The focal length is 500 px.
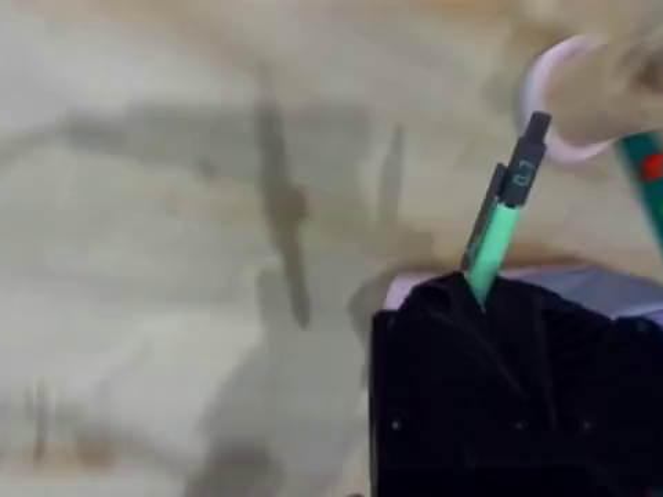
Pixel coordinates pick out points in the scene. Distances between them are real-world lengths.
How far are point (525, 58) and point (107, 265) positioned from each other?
0.972 ft

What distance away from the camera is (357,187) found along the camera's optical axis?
31.5 cm

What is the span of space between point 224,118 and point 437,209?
0.146m

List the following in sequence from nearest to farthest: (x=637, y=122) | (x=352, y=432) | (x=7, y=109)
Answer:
1. (x=7, y=109)
2. (x=637, y=122)
3. (x=352, y=432)

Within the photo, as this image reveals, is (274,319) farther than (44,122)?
Yes

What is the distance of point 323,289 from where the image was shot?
0.315 meters

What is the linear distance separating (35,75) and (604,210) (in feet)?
1.237

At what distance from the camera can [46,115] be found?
0.868ft

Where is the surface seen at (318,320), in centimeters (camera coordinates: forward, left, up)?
(31.6, 0.8, -4.6)

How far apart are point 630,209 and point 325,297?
0.253 meters

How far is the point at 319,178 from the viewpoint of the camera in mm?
308

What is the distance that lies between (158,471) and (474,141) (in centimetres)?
28.4

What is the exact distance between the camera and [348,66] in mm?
306

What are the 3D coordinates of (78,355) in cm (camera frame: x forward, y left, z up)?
(27.9, 13.6, -5.8)

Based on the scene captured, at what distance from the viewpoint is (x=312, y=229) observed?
1.016 feet

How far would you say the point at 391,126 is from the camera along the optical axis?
31.8 cm

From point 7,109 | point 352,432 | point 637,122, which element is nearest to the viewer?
point 7,109

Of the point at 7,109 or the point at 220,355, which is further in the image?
the point at 220,355

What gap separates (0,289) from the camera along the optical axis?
10.50 inches

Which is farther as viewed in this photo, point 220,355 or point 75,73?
point 220,355

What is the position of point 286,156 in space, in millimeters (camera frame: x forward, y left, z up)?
(301, 26, 54)

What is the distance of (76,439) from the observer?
28.2 cm

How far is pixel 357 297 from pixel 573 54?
214 mm
